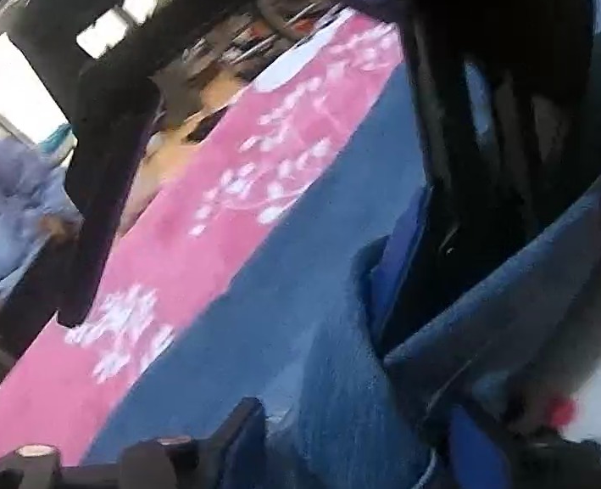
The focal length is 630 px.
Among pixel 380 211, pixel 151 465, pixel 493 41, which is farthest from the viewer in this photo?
pixel 380 211

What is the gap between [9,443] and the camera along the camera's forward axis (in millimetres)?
442

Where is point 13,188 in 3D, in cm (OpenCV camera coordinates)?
(-63.8, -12.5, 129.9)

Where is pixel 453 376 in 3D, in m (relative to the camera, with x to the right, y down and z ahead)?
(0.038, 0.033, 0.152)

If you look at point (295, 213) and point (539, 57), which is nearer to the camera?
point (539, 57)

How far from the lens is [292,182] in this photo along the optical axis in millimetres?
367

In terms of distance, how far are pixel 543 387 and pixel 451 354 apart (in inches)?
1.76

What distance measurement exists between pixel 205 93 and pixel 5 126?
1.262 metres

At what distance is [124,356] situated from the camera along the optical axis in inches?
15.54

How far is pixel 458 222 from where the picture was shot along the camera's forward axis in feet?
0.502

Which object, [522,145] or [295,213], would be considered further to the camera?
[295,213]

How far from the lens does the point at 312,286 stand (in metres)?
0.265

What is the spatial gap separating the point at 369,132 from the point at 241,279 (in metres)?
0.089

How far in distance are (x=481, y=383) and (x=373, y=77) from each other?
0.876ft

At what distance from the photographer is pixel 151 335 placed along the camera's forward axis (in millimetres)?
385

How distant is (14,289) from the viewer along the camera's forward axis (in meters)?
1.087

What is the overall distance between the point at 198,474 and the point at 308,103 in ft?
1.152

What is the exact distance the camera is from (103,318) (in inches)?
17.95

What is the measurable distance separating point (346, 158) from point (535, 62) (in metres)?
0.156

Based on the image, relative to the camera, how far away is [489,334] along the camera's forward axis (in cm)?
15.2

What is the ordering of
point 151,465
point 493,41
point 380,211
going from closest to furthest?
point 151,465
point 493,41
point 380,211

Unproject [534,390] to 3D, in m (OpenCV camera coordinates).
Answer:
(0.069, 0.043, 0.175)
